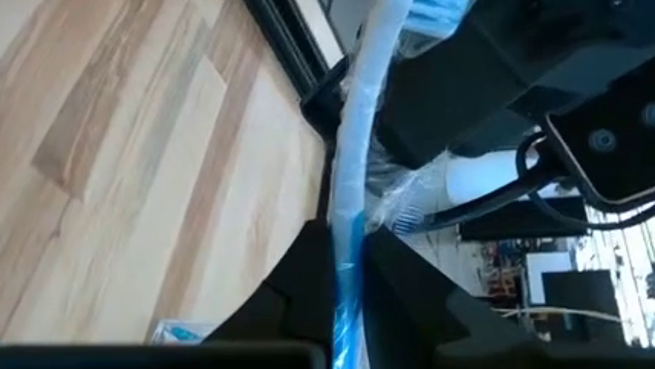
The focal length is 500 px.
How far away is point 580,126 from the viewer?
0.566 feet

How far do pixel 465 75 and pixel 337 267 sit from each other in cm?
5.1

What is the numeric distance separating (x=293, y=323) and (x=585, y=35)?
103mm

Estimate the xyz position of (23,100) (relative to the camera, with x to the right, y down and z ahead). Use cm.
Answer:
(-16.8, -4.6, 26.2)

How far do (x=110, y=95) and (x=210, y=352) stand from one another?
0.326m

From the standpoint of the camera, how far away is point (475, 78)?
10.8cm

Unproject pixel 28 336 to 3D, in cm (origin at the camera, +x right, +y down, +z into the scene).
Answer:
(-15.8, 8.0, 25.7)

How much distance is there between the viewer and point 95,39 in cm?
31.3

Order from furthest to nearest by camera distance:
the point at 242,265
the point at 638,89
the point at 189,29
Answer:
the point at 242,265
the point at 189,29
the point at 638,89

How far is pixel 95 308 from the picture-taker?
0.298 metres

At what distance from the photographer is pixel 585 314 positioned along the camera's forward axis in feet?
11.305

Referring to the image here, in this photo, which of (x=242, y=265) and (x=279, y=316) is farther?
(x=242, y=265)

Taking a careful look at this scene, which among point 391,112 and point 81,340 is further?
point 81,340

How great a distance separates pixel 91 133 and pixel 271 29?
28.4cm

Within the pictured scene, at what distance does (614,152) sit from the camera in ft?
0.556

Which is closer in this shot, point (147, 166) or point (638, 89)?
point (638, 89)

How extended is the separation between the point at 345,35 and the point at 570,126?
3.449 meters

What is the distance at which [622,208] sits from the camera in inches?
6.78

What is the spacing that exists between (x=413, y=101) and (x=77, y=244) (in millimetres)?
256

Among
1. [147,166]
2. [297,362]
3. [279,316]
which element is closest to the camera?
[297,362]

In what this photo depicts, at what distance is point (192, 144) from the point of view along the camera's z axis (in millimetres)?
402

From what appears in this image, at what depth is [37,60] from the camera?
271 mm

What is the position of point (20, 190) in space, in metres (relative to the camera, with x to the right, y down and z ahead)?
(-0.165, 0.003, 0.258)
